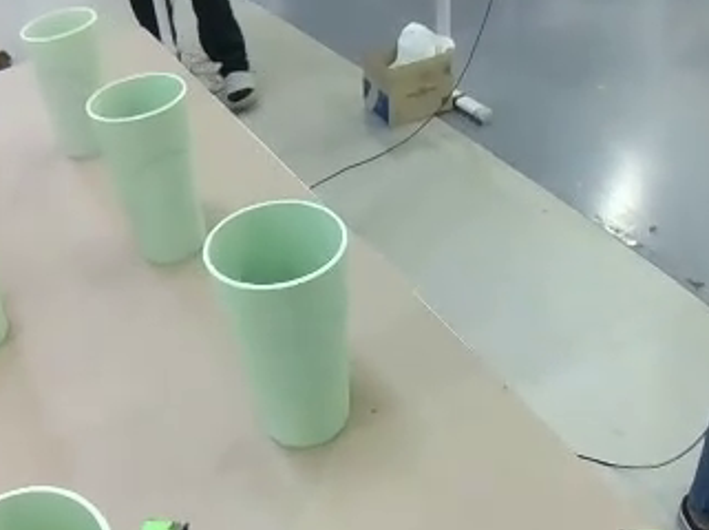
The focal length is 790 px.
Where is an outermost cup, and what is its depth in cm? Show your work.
Position in the image: (166, 226)
Edge pixels: (129, 79), (188, 257)
Apparent span = √((188 - 129)² + (257 - 79)²) = 188 px
Physical span ≈ 17.7 cm
Distance = focal length × physical span / apparent span = 790 × 17.7 / 188 = 74.4 cm
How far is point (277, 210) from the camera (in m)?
0.517
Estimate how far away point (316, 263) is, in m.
0.531
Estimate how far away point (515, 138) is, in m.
2.619
